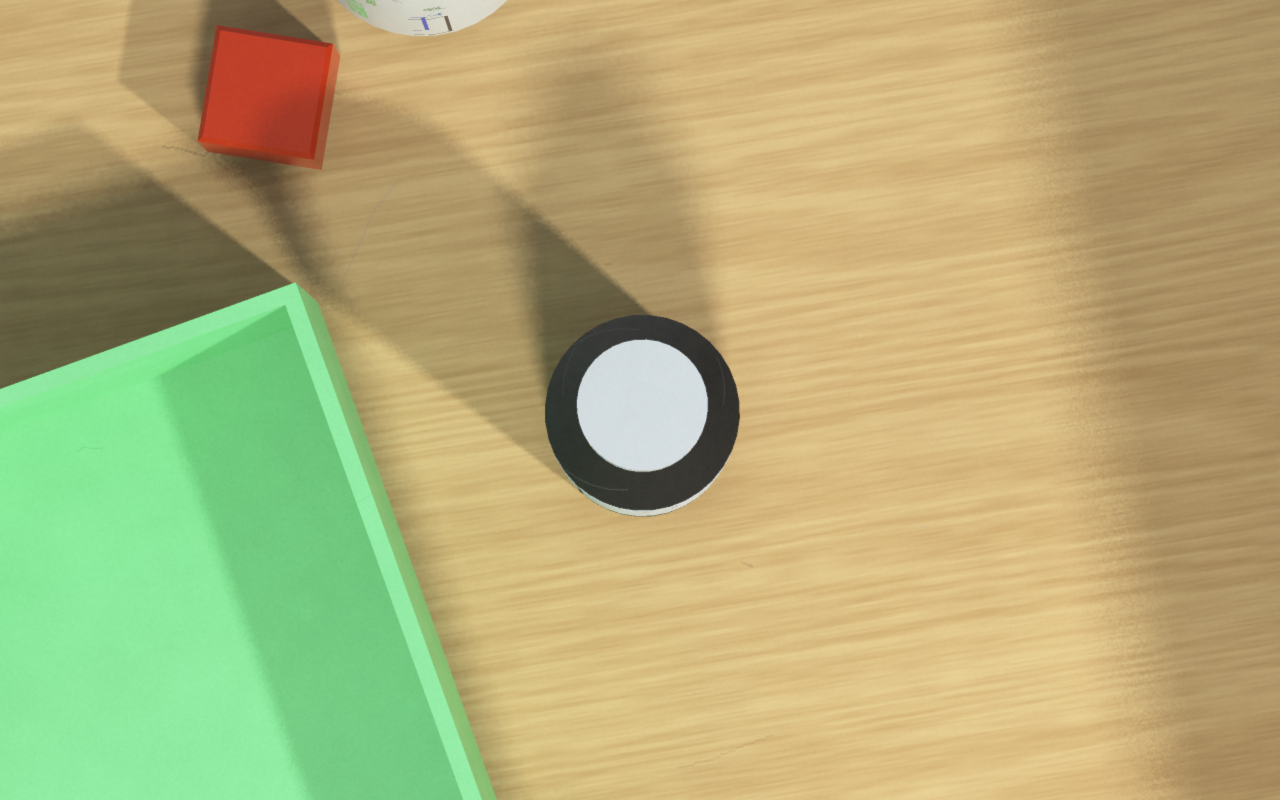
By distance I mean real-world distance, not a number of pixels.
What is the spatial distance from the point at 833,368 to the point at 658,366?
0.465 ft

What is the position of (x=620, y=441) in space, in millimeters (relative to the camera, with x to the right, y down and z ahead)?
(-4, 10, 1034)

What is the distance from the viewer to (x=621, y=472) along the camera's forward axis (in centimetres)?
105.5

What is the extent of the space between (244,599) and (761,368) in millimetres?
146

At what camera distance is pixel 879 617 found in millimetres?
1166

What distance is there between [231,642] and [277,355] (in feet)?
0.246

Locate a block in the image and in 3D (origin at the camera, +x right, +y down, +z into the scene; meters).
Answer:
(269, 97), at (-0.094, -0.077, 1.141)

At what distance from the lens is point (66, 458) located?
116.5cm

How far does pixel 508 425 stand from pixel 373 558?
1.93 inches

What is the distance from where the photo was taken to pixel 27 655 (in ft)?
3.813

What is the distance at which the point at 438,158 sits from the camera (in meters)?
1.171

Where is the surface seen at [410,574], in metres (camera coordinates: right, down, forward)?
(-0.058, 0.044, 1.139)

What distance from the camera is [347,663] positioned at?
45.76 inches

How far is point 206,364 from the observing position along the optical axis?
1.166 metres

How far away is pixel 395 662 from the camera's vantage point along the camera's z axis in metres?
1.162
